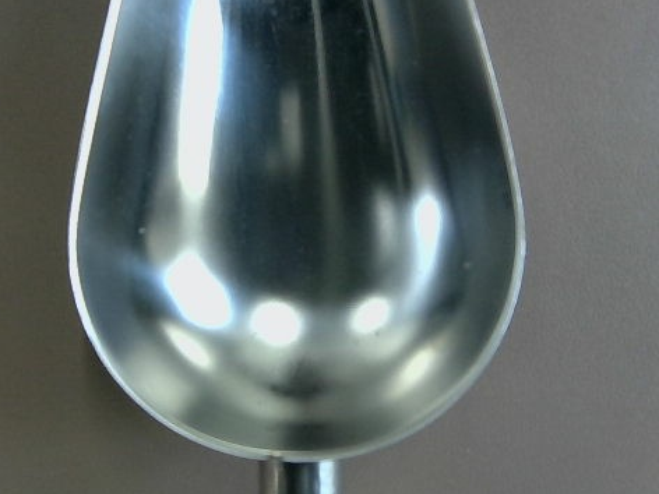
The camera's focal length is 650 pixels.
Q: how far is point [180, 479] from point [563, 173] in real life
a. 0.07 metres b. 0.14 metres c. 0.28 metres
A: b.
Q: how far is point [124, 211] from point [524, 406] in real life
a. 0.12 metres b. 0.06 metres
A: a.
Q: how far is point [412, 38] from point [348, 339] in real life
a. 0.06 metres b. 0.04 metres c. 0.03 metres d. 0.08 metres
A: d.
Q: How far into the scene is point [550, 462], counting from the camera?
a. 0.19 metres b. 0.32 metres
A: a.
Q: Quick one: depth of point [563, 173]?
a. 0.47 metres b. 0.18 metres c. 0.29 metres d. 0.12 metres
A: b.
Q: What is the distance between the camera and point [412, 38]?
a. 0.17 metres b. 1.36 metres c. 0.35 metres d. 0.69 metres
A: a.
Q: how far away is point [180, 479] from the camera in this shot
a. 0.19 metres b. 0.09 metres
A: a.
